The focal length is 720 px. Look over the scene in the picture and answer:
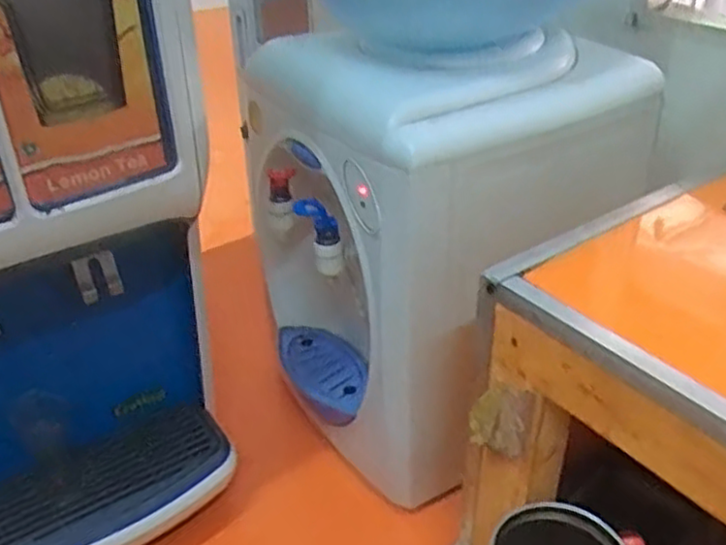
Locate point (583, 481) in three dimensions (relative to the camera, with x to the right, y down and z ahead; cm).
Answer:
(19.0, 18.1, 63.2)

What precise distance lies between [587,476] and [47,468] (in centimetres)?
52.3

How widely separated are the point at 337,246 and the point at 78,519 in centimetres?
36.0

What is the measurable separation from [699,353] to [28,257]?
1.789 ft

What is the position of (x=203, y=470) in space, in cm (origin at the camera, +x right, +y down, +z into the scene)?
(-16.4, 20.3, 73.3)

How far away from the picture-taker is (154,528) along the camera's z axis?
688mm

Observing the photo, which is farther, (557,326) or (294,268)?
(294,268)

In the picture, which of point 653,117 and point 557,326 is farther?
point 653,117

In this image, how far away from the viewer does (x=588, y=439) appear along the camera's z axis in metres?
0.626

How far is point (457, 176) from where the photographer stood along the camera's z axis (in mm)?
577

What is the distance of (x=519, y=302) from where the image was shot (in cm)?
48.4

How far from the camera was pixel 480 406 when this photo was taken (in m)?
0.540

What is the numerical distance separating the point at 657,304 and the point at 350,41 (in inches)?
14.86

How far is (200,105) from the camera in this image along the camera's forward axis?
1.890 ft

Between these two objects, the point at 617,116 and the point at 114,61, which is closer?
the point at 114,61

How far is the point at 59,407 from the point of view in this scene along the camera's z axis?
724 mm

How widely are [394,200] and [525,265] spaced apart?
0.122 meters

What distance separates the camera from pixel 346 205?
2.075 feet

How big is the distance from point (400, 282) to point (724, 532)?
1.098 feet

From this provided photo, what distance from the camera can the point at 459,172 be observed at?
0.577 metres

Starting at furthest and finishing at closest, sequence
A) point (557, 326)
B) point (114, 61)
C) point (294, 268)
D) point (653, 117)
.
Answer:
point (294, 268), point (653, 117), point (114, 61), point (557, 326)

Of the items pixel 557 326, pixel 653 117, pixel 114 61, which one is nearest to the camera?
pixel 557 326

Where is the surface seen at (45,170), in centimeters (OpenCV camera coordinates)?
(-22.1, -7.1, 49.5)
